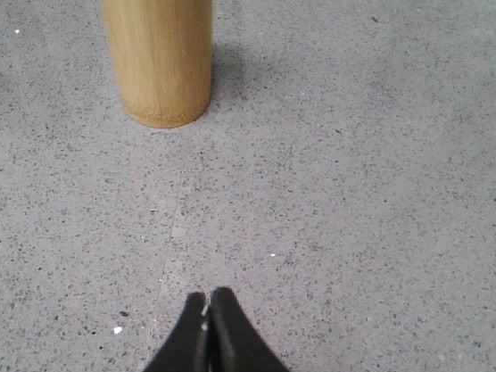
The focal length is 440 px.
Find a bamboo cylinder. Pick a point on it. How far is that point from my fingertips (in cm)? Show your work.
Where the fingertips would meet: pixel (218, 324), depth ≈ 11.7 cm
Bamboo cylinder: pixel (160, 39), depth ≈ 30.3 cm
Ahead = object depth - fingertip depth = 30.3 - 11.7 = 18.6 cm
Right of the fingertips ≈ -3.6 cm
Down from the fingertips ≈ -14.4 cm
Straight-line distance = √(ahead² + right² + down²) = √(18.6² + (-3.6)² + (-14.4)²) = 23.8 cm
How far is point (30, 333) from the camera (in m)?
0.266
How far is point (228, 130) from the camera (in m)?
0.368
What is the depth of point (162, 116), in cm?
35.7
